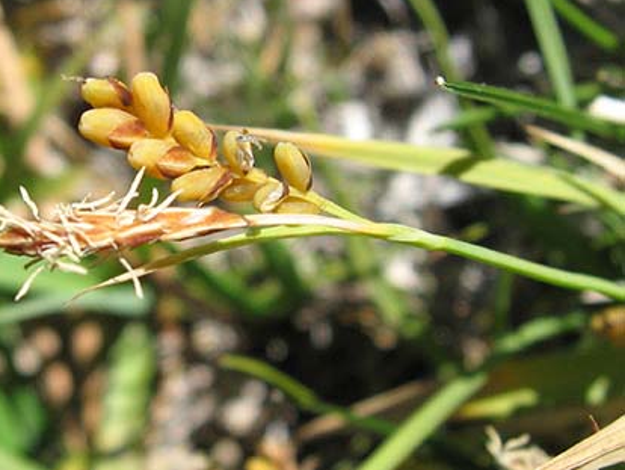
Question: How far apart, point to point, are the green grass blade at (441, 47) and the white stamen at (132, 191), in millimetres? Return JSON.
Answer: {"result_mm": 35}

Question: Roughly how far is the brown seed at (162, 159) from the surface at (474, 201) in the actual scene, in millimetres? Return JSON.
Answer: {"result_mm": 59}

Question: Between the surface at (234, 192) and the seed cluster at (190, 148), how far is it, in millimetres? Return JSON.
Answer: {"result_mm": 3}

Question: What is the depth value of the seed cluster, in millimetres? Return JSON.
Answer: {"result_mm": 66}

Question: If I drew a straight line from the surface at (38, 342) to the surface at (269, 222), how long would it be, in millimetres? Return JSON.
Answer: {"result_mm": 69}

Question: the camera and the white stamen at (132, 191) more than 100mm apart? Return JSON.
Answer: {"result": false}

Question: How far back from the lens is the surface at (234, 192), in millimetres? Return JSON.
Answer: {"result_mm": 67}

